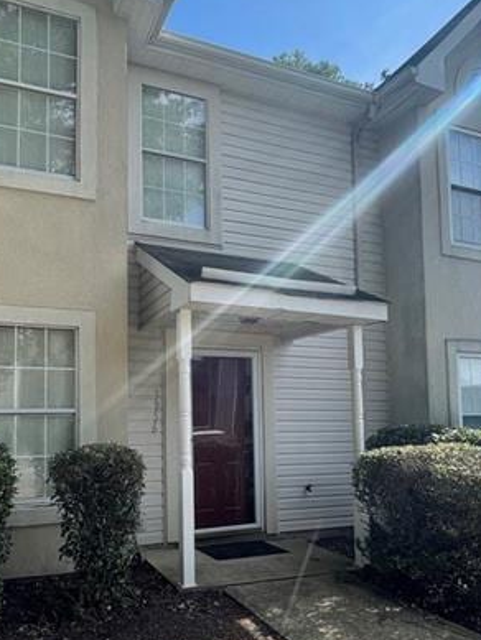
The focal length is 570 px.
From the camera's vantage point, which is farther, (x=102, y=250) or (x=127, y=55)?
(x=127, y=55)

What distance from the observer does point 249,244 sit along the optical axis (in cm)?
827

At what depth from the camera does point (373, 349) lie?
913 cm

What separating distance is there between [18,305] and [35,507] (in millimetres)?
2059

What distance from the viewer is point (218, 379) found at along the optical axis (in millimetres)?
7709

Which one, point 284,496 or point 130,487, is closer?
point 130,487

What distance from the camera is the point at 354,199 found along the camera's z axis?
9.37m

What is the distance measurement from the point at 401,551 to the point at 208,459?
2836 millimetres

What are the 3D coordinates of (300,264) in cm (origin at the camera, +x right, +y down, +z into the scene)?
(84, -77, 867)

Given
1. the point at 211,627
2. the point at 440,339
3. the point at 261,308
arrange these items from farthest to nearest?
1. the point at 440,339
2. the point at 261,308
3. the point at 211,627

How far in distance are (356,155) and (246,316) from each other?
409 cm

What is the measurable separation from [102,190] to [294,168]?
11.5ft

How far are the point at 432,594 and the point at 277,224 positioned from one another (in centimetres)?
534

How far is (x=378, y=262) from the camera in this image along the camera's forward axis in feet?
30.9

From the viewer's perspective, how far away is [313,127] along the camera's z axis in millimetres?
9187

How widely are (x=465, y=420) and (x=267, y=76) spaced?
18.7 feet

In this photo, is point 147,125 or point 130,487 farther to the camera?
point 147,125

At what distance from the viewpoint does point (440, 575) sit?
5.08m

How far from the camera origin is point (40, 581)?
5111mm

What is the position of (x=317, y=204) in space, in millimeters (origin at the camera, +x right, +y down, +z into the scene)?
(1098, -1661, 8994)

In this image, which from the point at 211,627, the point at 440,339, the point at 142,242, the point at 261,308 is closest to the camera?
the point at 211,627

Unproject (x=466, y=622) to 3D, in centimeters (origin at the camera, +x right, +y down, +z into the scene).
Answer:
(194, 262, 478)

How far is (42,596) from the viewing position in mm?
4740
